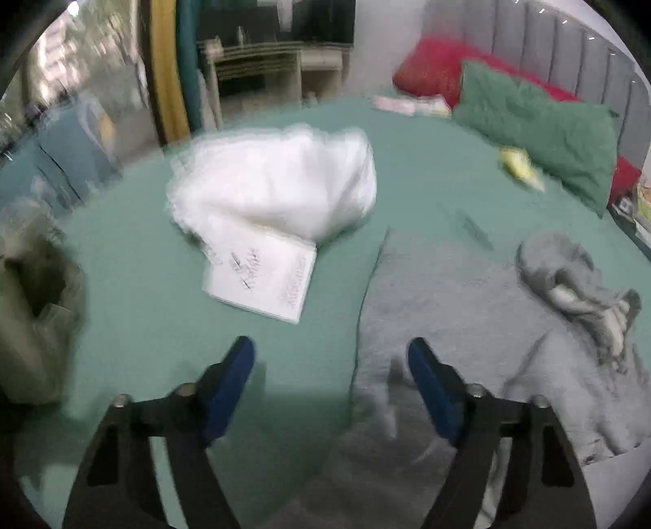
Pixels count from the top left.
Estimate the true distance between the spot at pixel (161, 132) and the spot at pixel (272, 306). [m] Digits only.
1.246

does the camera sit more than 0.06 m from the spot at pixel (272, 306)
Yes.

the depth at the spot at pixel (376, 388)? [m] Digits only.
0.084

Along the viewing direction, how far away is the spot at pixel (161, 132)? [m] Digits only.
0.832

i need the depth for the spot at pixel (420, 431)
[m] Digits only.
0.072

